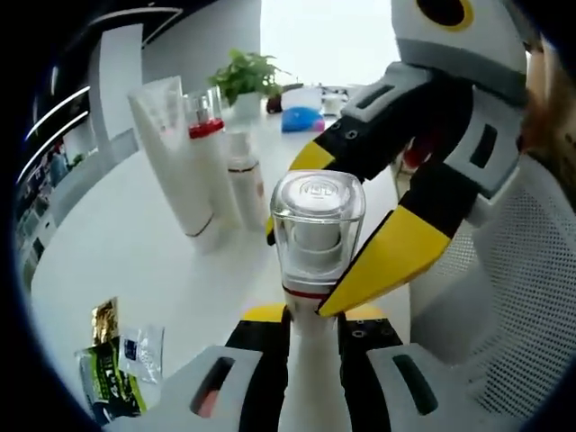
From this vantage point, how far off is point column 207, row 283?
16.9 centimetres
Give the 3D distance separating point column 234, row 364 and point column 203, row 223.
15.7 centimetres
How far away from the viewer does point column 178, row 203 sit?
14.4 centimetres
Depth reading at point column 272, row 70?
68.8 centimetres
